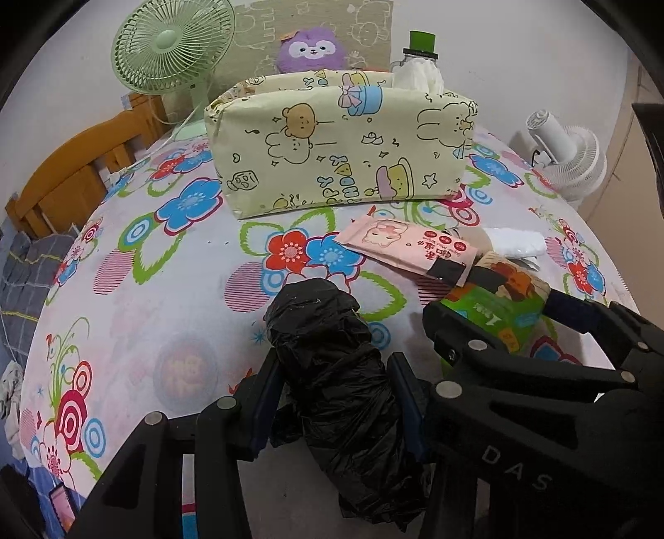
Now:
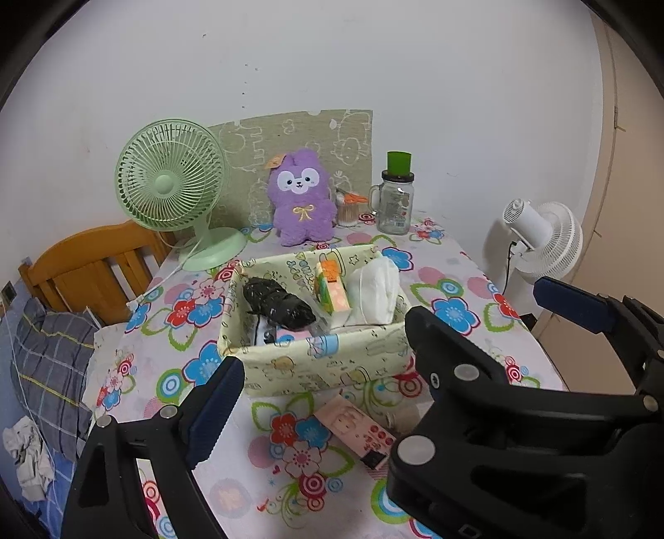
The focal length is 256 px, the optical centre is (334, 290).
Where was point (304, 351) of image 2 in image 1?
[334, 99]
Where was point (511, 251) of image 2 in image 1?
[535, 160]
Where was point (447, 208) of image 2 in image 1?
hidden
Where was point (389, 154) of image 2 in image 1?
[412, 32]
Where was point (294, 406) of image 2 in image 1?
[306, 224]
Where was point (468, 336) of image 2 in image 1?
[515, 188]
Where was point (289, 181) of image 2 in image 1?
[303, 49]
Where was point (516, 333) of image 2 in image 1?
[562, 204]
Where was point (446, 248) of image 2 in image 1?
hidden
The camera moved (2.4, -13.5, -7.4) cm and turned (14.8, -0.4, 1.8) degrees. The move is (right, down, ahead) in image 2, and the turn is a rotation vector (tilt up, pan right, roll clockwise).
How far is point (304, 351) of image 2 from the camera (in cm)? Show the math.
In image 1: (334, 99)
Lens distortion: too large to triangulate
Estimated depth ≈ 22.1 cm
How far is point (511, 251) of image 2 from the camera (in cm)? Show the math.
In image 1: (535, 160)
Lens distortion: too large to triangulate
Estimated depth ≈ 63.5 cm
